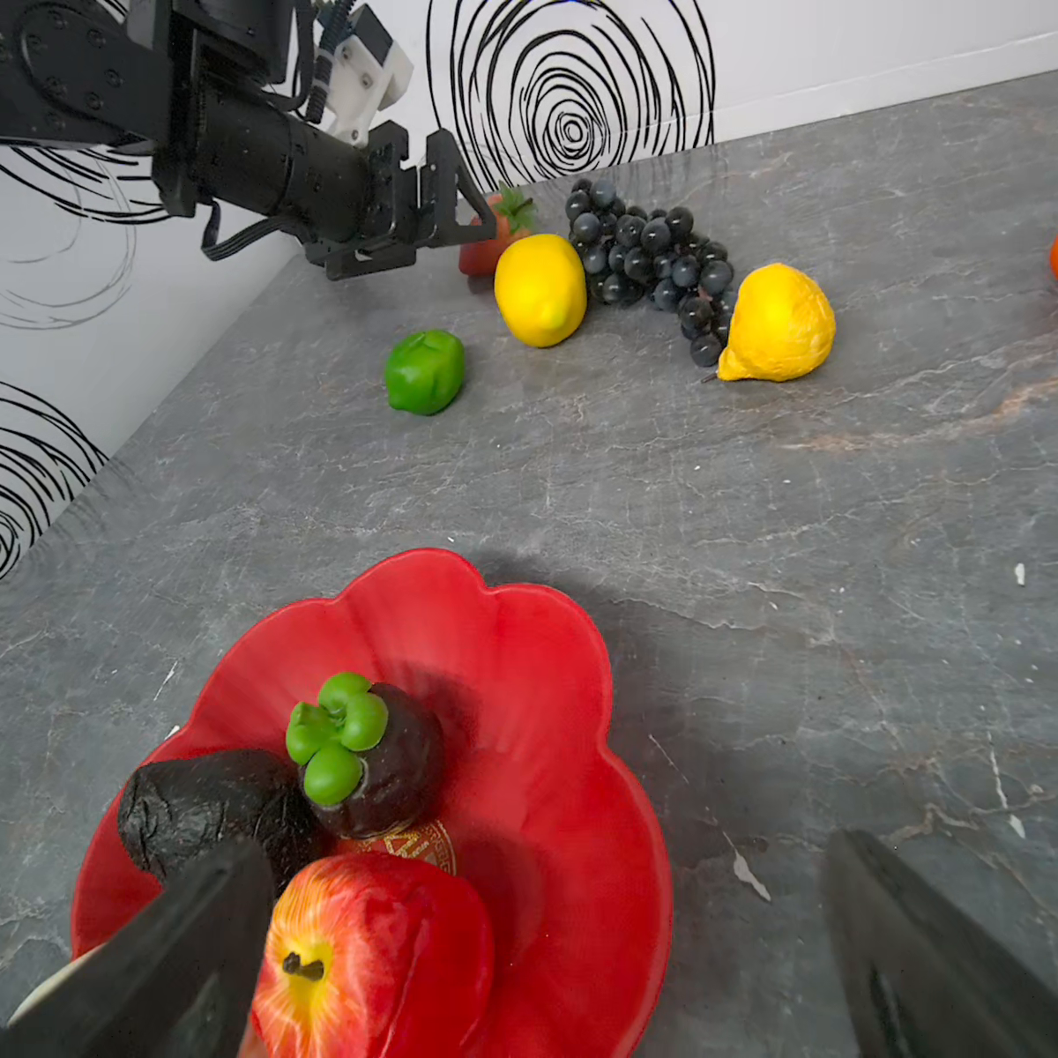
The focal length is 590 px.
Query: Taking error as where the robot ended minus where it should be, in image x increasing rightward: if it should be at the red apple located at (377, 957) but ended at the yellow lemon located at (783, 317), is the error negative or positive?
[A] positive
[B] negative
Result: [A]
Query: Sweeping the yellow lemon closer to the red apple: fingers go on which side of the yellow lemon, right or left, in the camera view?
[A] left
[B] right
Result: [B]
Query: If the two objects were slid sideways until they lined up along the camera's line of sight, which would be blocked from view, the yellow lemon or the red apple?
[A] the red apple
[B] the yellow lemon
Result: [B]
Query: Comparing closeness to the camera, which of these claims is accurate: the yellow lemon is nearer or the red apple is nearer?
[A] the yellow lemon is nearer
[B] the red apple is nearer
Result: [B]
